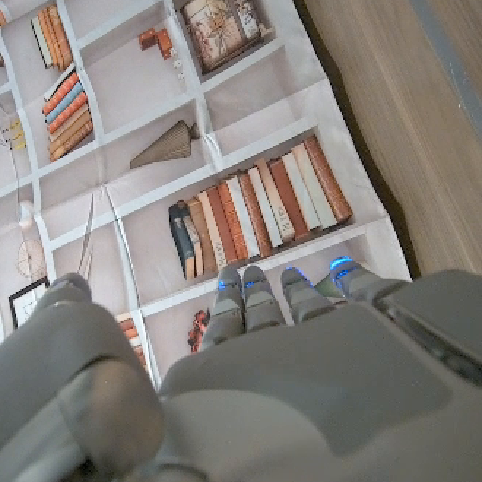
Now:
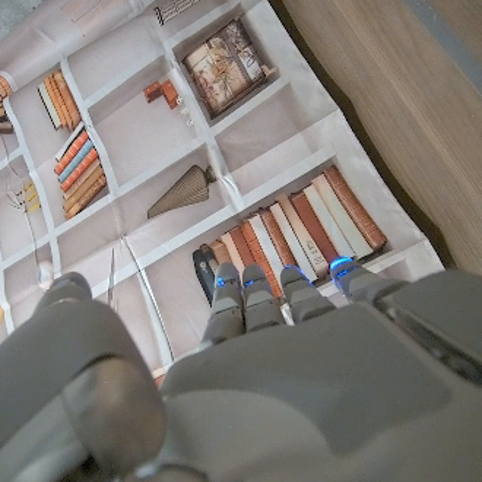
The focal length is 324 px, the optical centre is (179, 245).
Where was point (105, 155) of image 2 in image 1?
[94, 100]
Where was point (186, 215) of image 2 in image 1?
[167, 169]
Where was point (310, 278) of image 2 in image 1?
[276, 243]
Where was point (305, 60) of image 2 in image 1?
[302, 24]
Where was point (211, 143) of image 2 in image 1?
[199, 100]
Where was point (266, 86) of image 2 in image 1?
[260, 47]
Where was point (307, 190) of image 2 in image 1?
[285, 157]
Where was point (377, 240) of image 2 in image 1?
[343, 212]
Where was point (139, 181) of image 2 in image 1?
[125, 131]
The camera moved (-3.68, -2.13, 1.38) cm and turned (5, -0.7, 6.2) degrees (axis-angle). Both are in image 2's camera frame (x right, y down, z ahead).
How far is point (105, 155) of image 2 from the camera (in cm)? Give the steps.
Same point in image 1: (94, 100)
Lens distortion: small, but non-square pixels can throw off triangulation
Estimated depth ≈ 64.9 cm
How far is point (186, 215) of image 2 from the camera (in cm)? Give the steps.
Same point in image 1: (167, 169)
Lens distortion: small, but non-square pixels can throw off triangulation
Estimated depth ≈ 55.2 cm
